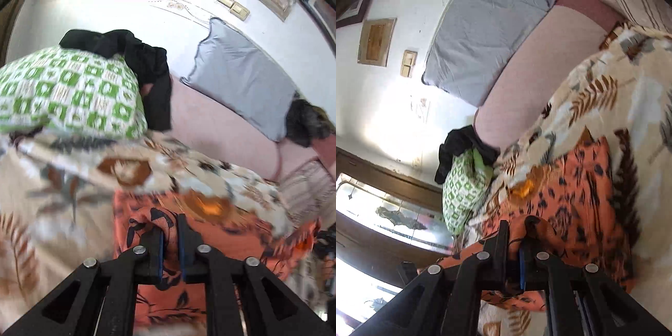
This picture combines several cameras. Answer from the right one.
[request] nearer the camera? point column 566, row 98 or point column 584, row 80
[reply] point column 584, row 80
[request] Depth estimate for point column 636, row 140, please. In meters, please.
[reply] 0.184
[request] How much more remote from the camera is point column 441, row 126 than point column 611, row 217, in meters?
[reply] 0.827
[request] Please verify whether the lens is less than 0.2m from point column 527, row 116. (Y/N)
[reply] N
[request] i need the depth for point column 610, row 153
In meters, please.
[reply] 0.225
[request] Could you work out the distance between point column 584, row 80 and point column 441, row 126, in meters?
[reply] 0.910
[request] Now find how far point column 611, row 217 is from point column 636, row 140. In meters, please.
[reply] 0.131
